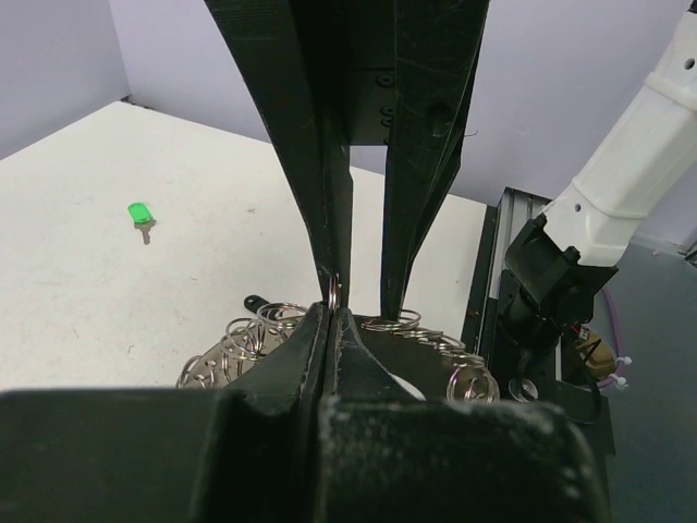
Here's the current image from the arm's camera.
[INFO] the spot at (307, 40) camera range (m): 0.114
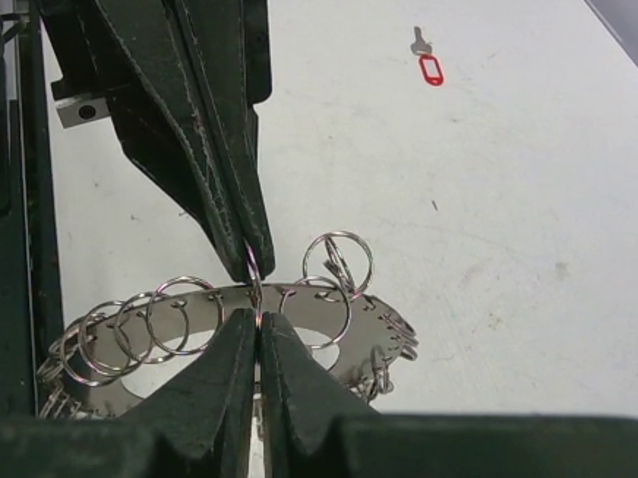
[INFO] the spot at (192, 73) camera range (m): 0.155
